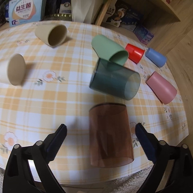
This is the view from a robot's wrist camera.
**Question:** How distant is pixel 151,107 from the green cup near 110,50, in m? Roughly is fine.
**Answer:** 0.20

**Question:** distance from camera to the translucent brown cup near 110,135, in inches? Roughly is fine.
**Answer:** 4

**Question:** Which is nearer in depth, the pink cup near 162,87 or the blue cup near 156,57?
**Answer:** pink cup

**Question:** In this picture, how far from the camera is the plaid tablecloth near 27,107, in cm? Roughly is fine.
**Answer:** 14

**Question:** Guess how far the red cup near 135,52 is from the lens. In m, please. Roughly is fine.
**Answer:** 0.27

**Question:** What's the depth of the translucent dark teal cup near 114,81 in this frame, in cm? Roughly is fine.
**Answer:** 16

